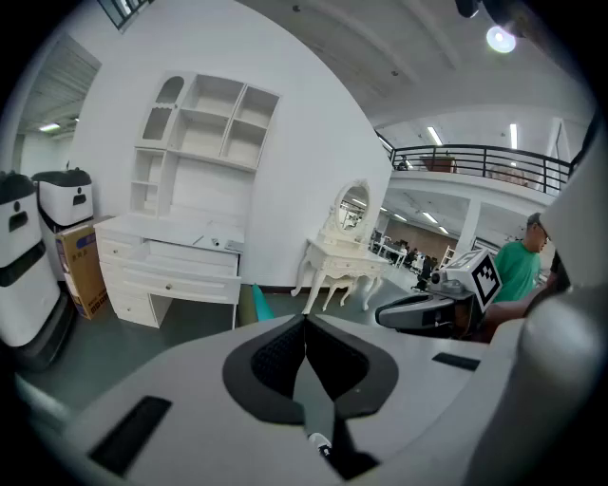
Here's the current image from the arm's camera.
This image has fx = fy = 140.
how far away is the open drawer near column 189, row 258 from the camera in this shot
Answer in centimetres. 72 centimetres from the camera.
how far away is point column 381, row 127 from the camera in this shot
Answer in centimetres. 330 centimetres from the camera.
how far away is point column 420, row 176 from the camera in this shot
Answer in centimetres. 286 centimetres from the camera.
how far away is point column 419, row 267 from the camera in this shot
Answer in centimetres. 537 centimetres from the camera.
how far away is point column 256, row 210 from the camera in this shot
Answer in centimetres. 130 centimetres from the camera.
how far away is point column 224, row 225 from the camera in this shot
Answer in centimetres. 115 centimetres from the camera.
